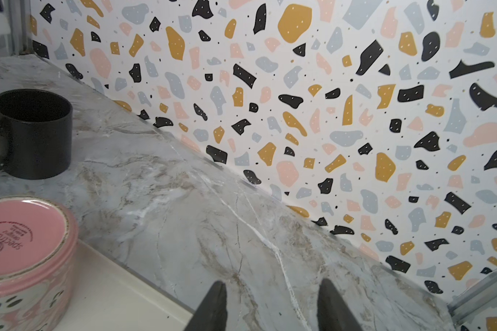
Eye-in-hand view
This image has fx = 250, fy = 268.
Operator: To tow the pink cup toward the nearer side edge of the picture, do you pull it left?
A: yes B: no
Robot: A
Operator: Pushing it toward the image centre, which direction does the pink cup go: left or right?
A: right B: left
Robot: A
